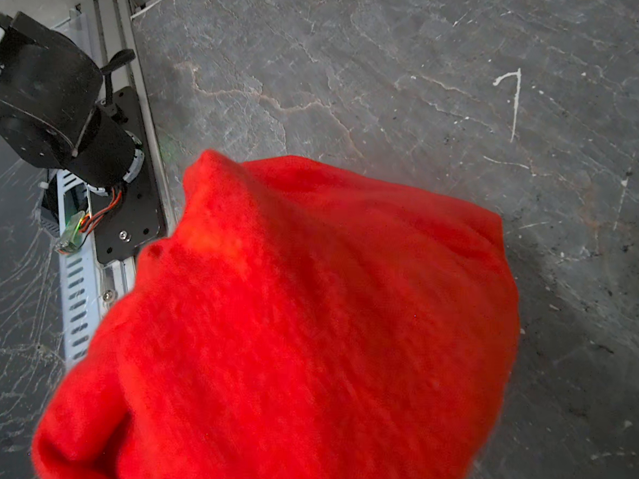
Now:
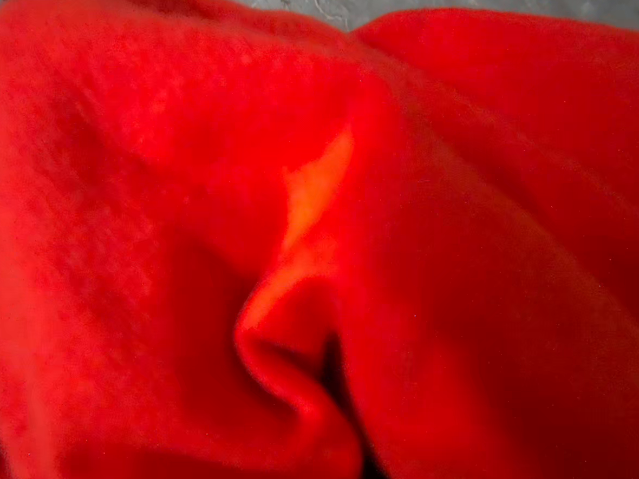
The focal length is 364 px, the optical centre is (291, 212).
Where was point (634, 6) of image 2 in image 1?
[428, 171]
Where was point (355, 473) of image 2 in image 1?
moved
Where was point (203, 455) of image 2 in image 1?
moved
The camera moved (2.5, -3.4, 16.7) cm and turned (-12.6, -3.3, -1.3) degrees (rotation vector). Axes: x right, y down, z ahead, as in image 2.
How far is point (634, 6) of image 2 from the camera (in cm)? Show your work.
Same point in image 1: (428, 171)
Lens distortion: small, but non-square pixels can throw off triangulation
Depth ≈ 11.3 cm
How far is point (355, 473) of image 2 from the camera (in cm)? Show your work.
Same point in image 1: it moved, so can't triangulate
Depth ≈ 6.4 cm
